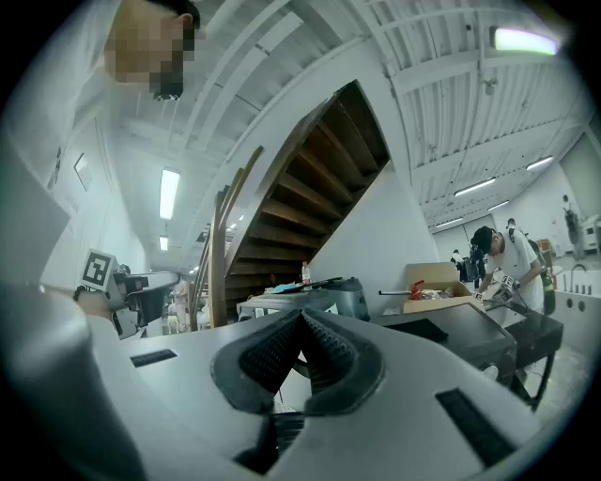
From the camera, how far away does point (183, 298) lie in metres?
2.894

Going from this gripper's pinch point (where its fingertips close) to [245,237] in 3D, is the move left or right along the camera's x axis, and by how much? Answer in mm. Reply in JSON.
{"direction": "left", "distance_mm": 515}

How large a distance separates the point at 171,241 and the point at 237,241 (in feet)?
10.087

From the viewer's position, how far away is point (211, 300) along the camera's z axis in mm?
1242

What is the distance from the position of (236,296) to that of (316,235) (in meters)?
1.398

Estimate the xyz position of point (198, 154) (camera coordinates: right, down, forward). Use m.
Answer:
(-1.106, -0.896, 1.167)

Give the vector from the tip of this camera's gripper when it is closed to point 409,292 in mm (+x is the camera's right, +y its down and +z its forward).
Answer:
(859, 374, 842)

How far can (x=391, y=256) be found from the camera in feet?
5.107

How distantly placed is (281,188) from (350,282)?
113.6 cm

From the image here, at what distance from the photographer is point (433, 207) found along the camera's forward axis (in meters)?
2.818

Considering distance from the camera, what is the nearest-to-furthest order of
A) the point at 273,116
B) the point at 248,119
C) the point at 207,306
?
the point at 273,116 → the point at 248,119 → the point at 207,306

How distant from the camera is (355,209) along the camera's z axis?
1861mm

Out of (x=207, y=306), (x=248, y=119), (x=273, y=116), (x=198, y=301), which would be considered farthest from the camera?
(x=198, y=301)

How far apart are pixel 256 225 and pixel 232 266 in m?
0.497

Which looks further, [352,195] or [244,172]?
[352,195]

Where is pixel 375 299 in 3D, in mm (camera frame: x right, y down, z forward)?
(880, 736, 1572)

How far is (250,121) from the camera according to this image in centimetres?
106.1

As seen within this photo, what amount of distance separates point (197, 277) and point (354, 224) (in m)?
2.609

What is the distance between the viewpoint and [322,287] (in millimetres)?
1316

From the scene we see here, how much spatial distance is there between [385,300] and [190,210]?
3.202 metres

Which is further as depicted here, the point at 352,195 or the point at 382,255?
the point at 352,195

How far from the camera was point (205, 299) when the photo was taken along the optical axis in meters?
2.082

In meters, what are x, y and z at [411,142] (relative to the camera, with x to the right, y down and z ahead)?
(1.218, -1.096, 1.186)

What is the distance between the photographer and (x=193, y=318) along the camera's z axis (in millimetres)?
2248

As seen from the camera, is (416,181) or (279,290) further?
(416,181)

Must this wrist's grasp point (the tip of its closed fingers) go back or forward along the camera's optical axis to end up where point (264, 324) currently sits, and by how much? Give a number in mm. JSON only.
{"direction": "back", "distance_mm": 27}

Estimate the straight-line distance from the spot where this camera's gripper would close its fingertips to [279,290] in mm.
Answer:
971
